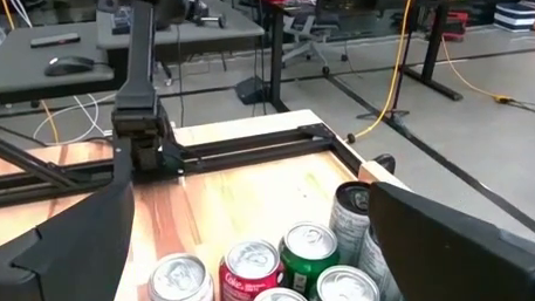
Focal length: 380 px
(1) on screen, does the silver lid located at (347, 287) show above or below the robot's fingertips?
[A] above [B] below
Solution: B
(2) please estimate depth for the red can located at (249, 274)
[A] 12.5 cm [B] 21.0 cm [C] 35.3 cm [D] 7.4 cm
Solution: C
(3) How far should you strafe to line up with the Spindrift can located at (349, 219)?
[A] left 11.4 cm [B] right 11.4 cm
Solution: B
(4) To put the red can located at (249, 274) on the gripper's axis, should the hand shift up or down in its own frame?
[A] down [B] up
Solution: A
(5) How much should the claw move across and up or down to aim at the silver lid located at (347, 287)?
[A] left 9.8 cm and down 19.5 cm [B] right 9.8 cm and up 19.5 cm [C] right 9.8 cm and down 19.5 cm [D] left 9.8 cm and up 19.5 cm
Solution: C
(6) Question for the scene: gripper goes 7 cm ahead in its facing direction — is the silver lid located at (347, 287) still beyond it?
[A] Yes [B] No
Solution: A
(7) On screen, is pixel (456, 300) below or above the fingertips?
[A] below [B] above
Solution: A
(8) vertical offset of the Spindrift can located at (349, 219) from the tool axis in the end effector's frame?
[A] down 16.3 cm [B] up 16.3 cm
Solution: A
